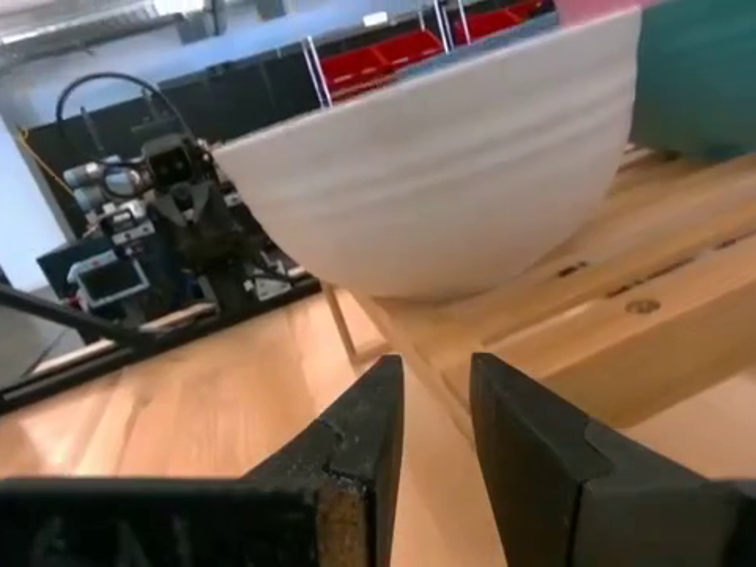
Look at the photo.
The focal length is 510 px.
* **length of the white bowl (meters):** 0.11
